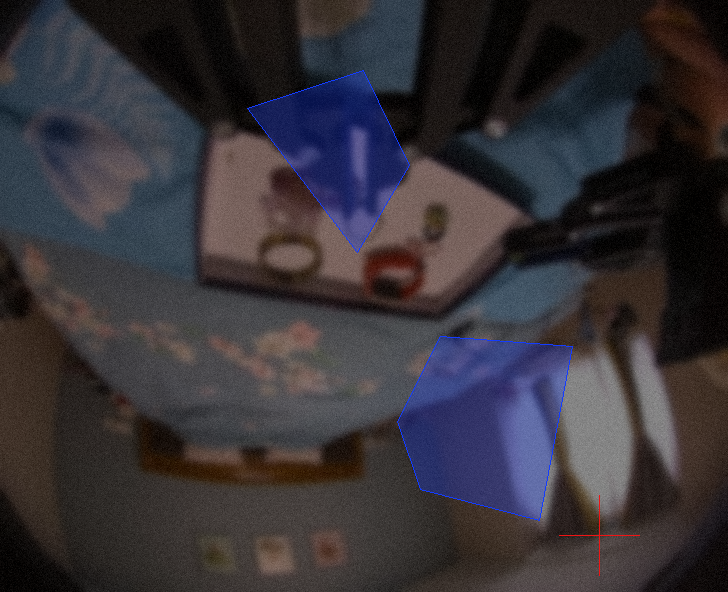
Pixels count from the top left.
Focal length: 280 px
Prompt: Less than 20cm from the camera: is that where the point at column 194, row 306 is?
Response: No.

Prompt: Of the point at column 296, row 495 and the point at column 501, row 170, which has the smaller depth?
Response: The point at column 501, row 170.

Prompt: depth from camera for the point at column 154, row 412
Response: 115.6cm.

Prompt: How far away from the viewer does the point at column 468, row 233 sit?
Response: 27.7cm.

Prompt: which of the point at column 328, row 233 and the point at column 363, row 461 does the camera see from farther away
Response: The point at column 363, row 461.

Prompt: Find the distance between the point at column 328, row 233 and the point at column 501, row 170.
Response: 16.8cm.

